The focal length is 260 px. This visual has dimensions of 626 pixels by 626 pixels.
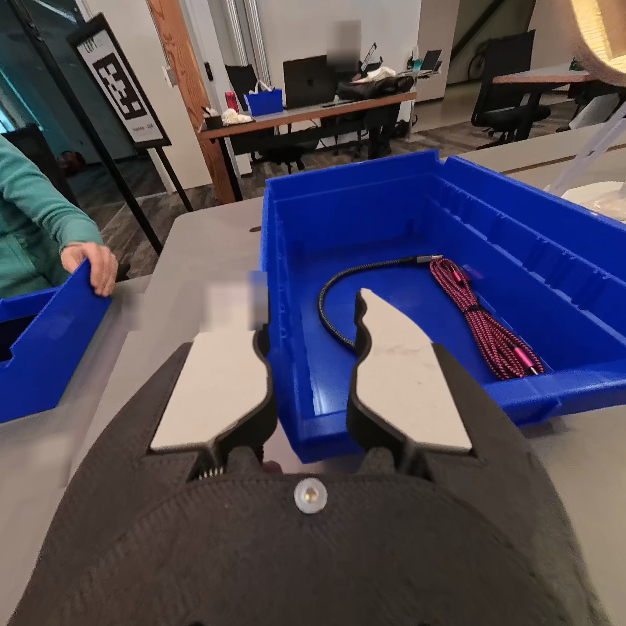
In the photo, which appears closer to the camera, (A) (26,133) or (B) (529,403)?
(B) (529,403)

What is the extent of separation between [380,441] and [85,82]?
222.39 inches

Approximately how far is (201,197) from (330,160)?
1885mm

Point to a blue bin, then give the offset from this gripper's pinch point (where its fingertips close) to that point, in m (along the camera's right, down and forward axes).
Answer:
(338, 210), offset (0.034, -0.125, 0.202)

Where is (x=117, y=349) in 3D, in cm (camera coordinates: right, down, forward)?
(-33.7, 6.3, 45.2)

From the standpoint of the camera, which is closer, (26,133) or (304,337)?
(304,337)

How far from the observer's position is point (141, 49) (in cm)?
273.6

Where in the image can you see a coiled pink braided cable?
(481, 321)

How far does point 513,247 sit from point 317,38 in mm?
4675

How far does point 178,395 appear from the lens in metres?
0.072

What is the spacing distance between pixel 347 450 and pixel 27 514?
14.61 inches

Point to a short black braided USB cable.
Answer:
[321,301]

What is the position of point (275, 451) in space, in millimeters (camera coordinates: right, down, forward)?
(-26, 96, 183)

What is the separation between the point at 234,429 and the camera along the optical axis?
0.211 feet

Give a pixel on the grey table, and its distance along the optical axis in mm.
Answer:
(210,237), 464 mm

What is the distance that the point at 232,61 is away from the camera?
3.274m

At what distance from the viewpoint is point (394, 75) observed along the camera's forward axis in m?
1.501

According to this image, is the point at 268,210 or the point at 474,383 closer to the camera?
the point at 474,383

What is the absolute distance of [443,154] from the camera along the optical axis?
3.314 m

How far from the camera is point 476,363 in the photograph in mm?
213

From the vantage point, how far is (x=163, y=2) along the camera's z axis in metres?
1.719
